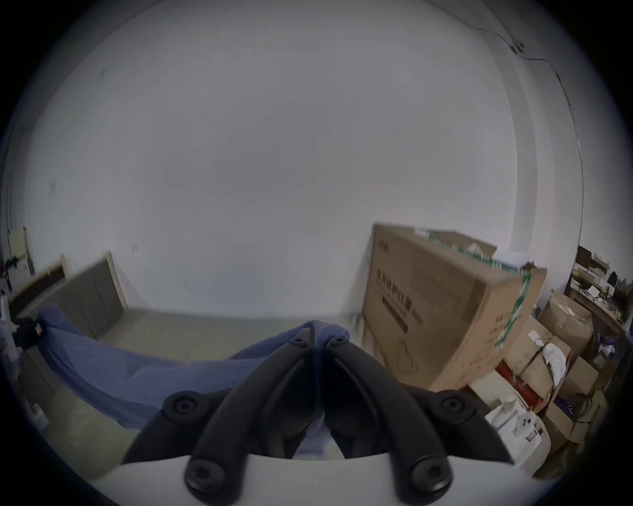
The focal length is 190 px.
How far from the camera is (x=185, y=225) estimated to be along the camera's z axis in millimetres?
717

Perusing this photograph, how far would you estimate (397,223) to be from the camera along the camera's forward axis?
85.3 centimetres

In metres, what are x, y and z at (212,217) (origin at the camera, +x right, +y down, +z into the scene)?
(-0.453, -0.156, 0.728)

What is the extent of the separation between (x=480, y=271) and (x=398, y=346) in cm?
40.7

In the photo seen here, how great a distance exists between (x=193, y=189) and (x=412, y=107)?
110.9cm

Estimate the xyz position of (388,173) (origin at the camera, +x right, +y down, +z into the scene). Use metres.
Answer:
(0.332, -0.365, 0.769)

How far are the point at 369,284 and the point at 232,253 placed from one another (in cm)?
66.6

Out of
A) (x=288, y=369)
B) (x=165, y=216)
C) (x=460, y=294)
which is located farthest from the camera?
(x=165, y=216)

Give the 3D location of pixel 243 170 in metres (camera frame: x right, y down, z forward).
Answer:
(-0.300, -0.343, 0.690)

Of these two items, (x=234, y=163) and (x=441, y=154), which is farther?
(x=441, y=154)

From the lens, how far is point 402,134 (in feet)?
2.334

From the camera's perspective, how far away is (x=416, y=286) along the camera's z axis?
0.515 metres

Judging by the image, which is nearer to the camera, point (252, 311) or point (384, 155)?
point (384, 155)

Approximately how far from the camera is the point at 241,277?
83.2cm

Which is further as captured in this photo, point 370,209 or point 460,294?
point 370,209

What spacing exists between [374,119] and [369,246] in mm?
603

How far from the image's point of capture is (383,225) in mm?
813

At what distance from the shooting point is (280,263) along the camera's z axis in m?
0.839

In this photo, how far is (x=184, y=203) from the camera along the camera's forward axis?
2.253 feet

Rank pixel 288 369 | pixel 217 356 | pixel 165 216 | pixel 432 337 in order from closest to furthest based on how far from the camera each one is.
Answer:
1. pixel 288 369
2. pixel 432 337
3. pixel 217 356
4. pixel 165 216

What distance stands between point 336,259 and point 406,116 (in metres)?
0.796

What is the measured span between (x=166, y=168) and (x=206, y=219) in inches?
12.98

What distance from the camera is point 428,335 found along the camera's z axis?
43.2 cm
